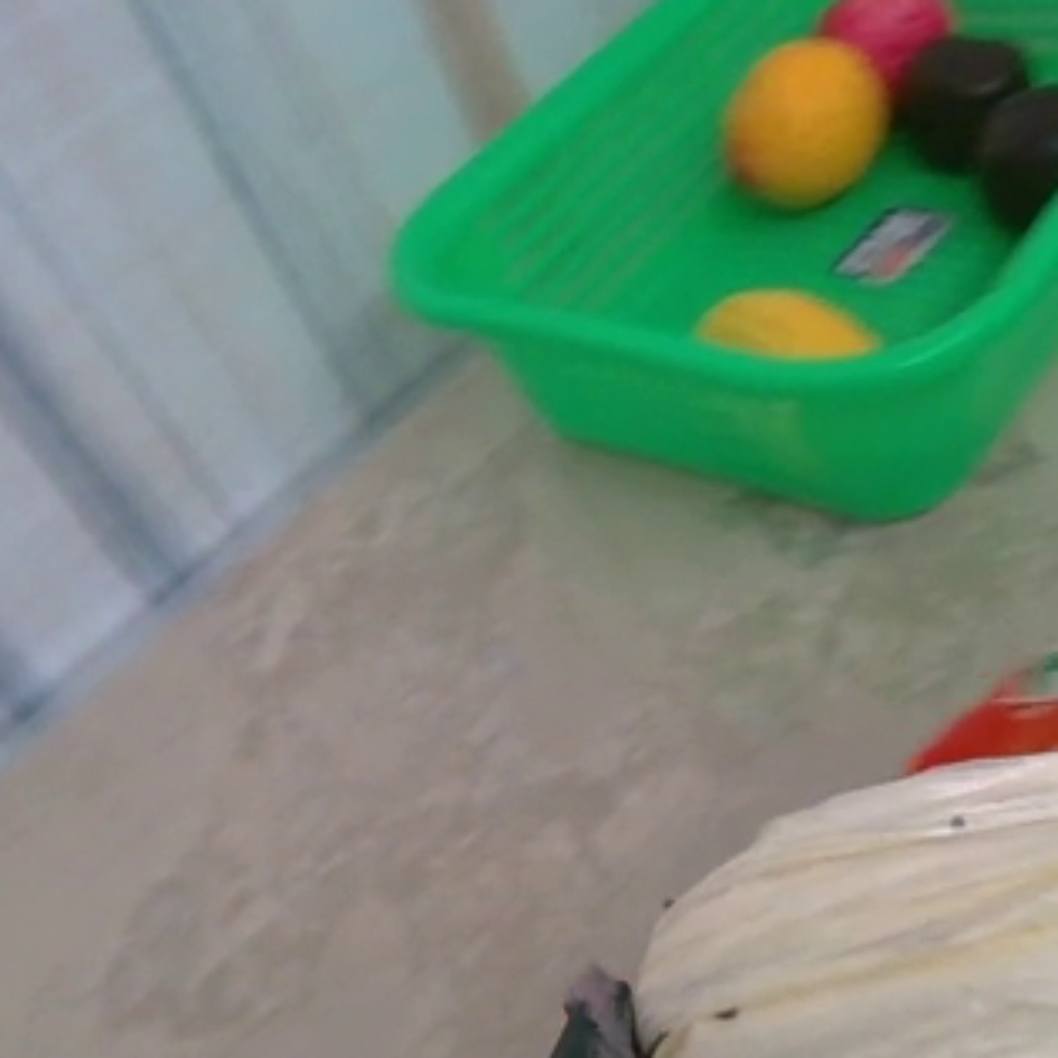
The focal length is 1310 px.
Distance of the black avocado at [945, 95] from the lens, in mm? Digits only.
577
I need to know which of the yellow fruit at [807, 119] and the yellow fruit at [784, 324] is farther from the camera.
yellow fruit at [807, 119]
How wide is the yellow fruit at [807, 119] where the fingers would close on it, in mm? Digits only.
72
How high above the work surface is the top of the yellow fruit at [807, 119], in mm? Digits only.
72
